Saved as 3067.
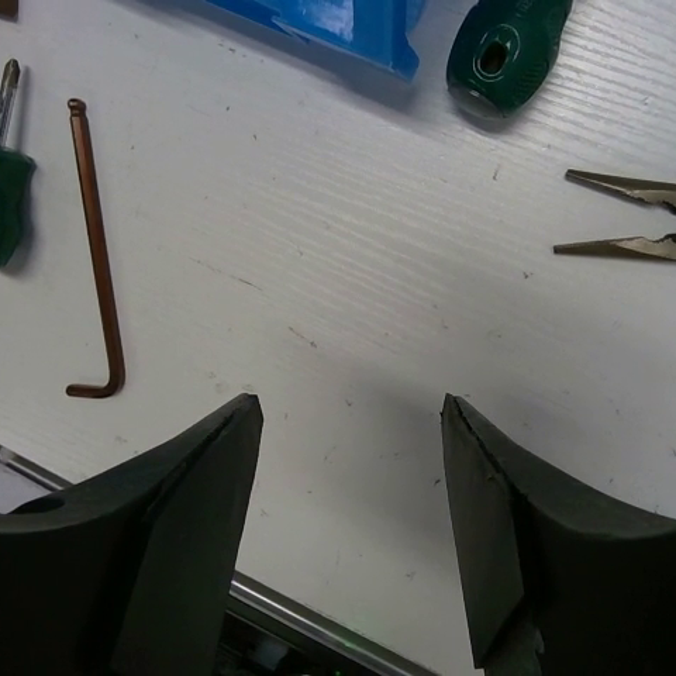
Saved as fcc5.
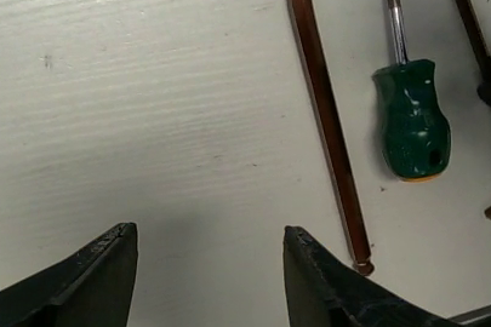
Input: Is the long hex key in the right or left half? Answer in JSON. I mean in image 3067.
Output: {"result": "left"}
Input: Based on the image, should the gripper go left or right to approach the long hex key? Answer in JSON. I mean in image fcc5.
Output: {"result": "right"}
